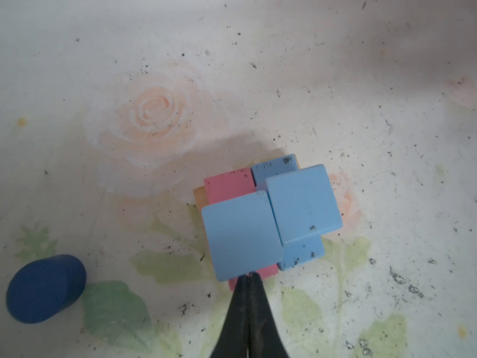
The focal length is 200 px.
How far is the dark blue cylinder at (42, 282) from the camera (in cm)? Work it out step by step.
Actual size ≈ 3.0 cm
Edges: (31, 262), (59, 311)
Size in the image = √((59 − 31)² + (311 − 262)²) = 56 px
Depth = focal length × actual size / size in the image = 200 × 3.0 / 56 = 10.7 cm
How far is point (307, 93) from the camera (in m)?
0.172
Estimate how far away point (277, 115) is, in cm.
16.4
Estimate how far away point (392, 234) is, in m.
0.157
